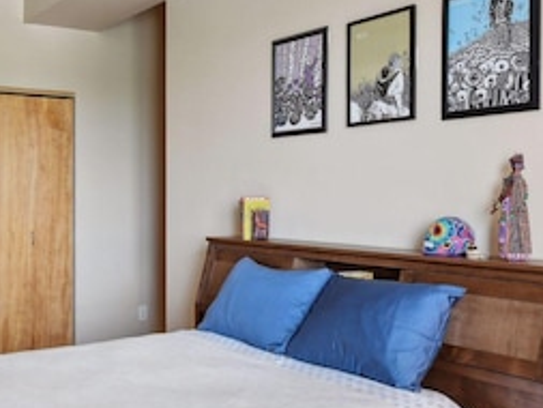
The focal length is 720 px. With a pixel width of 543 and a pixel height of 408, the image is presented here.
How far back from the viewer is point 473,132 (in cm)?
305

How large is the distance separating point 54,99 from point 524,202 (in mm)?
3810

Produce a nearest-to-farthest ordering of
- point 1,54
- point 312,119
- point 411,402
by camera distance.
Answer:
point 411,402, point 312,119, point 1,54

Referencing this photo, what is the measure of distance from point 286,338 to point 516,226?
98 cm

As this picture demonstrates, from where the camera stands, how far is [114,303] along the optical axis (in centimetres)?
579

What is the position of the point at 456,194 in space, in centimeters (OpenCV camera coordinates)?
(74, -4, 311)

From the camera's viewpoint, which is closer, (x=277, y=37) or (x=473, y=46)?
(x=473, y=46)

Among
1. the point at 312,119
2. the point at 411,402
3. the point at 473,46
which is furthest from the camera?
the point at 312,119

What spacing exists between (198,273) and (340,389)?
7.07 ft

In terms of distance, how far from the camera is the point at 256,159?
412 centimetres

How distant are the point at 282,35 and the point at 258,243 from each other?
1.14 meters

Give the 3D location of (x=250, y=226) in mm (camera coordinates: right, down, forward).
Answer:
(-134, 126, 3999)

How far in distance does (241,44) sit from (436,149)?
152 centimetres

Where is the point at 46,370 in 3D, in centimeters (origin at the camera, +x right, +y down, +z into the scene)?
(-85, 63, 260)

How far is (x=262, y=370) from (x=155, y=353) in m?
0.49

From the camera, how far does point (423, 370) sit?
257 centimetres

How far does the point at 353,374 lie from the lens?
267cm

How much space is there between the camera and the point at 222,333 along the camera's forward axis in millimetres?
3322

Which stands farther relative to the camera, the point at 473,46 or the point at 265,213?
the point at 265,213

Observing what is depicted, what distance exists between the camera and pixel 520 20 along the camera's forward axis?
2.89 metres

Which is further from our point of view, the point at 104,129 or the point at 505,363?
the point at 104,129

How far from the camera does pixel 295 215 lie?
12.7 ft

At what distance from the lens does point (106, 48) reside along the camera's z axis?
225 inches
